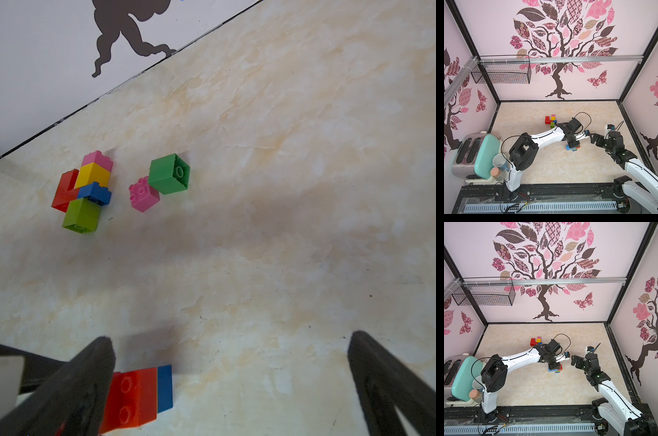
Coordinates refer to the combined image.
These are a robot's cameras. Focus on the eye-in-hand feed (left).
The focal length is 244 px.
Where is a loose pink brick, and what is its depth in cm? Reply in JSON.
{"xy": [144, 194], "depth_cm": 31.4}
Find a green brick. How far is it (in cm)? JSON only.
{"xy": [170, 173], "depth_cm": 29.0}
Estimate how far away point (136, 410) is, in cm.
17.3
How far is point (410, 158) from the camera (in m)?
0.21
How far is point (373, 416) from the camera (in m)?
0.08
